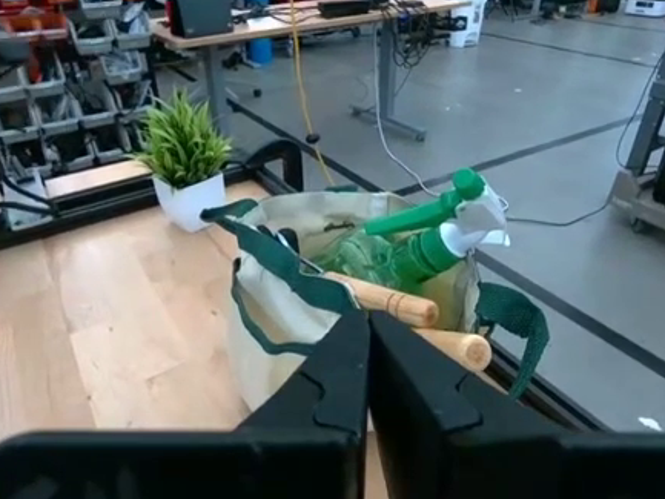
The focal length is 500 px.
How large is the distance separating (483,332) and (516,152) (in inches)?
113.87

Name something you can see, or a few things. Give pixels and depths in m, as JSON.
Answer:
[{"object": "green spray bottle", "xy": [444, 229], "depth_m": 0.334}, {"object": "bag", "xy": [269, 312], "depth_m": 0.337}]

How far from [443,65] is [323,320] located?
4.784 meters

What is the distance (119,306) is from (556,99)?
3953mm

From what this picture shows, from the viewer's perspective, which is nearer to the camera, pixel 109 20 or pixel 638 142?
pixel 109 20

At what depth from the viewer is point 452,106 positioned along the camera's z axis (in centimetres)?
366.7

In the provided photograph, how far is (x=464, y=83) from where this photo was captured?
4.166 m

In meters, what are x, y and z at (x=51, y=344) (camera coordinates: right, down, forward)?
(-0.273, 0.093, 0.469)

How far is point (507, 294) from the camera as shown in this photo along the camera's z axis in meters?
0.312

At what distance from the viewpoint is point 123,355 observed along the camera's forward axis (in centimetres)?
45.8

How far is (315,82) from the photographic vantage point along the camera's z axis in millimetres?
4253

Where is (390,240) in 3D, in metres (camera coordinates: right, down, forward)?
(0.043, -0.007, 0.369)

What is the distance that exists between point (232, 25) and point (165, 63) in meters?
2.101

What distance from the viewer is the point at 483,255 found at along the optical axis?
2092 mm

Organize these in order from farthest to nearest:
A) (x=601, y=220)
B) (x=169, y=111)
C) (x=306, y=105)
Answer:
(x=306, y=105), (x=601, y=220), (x=169, y=111)

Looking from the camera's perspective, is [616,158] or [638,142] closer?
[638,142]

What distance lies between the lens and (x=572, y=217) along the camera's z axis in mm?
2340

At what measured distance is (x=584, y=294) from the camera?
1870 millimetres
